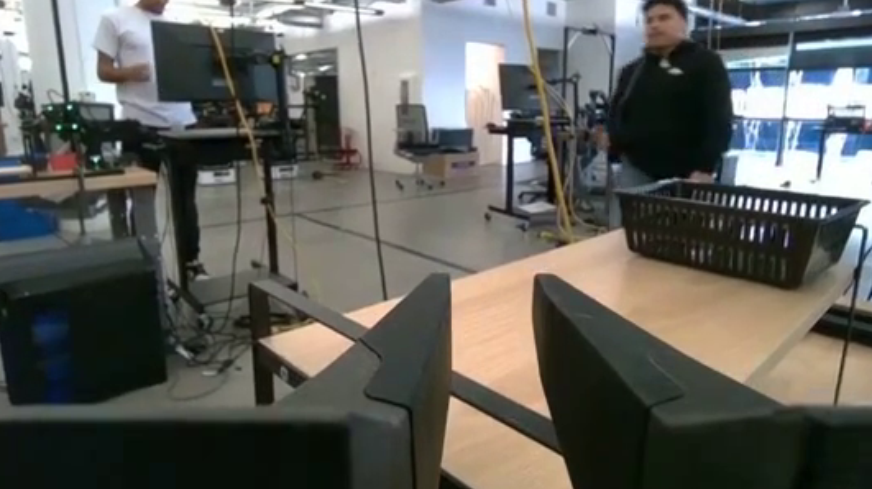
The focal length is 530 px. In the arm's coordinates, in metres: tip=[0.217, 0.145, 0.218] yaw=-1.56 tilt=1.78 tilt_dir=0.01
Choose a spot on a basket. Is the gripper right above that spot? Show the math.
Basket: at (764, 237)
Going straight down, the gripper lands: below the picture
Gap right in the picture: about 0.210 m
Gap up in the picture: about 0.249 m
Picture right, in the arm's axes = (cos(yaw), sin(yaw)) = (cos(-1.56), sin(-1.56)) = (0.011, -1.000)
Picture up, in the arm's axes = (-sin(yaw), cos(yaw)) = (1.000, 0.011)
Move = gap right * picture right + gap up * picture up = 0.210 * (0.011, -1.000) + 0.249 * (1.000, 0.011) = (0.251, -0.207) m
New position = tip + move = (0.217, 0.145) + (0.251, -0.207) = (0.468, -0.062) m
Length of the move = sqrt(0.251^2 + (-0.207)^2) = 0.325 m
Lined up (within 0.02 m)? 0.325 >= 0.02, so no
